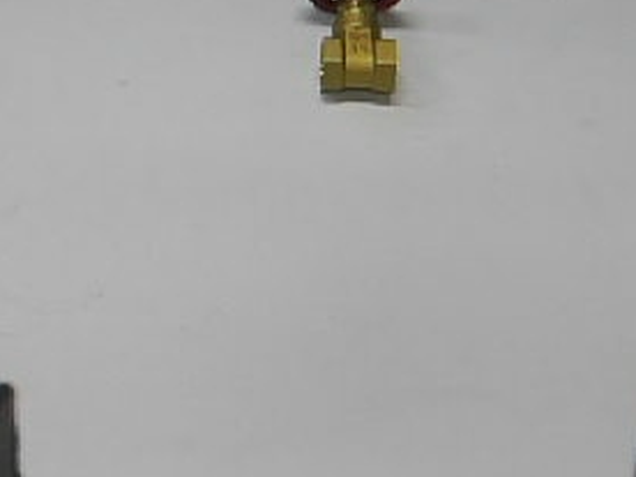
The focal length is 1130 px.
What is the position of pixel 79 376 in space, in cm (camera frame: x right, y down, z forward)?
(-8.3, 4.8, 39.7)

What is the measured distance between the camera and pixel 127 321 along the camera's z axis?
1.362 ft

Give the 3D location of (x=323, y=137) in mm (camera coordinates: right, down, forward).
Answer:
(3, -44, 489)

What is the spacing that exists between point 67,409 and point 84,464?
0.90 inches

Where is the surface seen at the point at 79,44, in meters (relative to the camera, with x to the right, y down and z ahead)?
(-0.110, -0.090, 0.521)

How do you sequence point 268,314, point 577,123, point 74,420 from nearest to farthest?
point 74,420, point 268,314, point 577,123

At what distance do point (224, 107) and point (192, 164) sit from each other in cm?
4.0

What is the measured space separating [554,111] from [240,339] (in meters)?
0.191

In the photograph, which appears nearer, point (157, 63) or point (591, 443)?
point (591, 443)

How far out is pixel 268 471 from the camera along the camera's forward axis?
0.375 meters

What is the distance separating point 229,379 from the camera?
1.310 ft

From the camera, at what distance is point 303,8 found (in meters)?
0.550

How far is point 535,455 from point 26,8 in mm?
319

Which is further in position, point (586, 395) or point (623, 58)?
point (623, 58)

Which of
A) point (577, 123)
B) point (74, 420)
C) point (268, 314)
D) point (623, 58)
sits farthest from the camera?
point (623, 58)

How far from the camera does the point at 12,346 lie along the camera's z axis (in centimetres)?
40.4

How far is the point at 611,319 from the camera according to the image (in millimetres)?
428

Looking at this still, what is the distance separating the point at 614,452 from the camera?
1.272ft

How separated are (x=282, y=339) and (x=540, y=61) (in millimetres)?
207

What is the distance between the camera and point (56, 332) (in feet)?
1.343

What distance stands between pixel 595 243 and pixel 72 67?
0.243 metres

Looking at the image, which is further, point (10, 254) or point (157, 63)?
point (157, 63)

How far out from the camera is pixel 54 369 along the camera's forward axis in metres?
0.398
